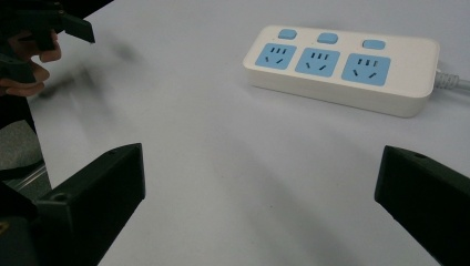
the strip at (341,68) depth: 8.5 in
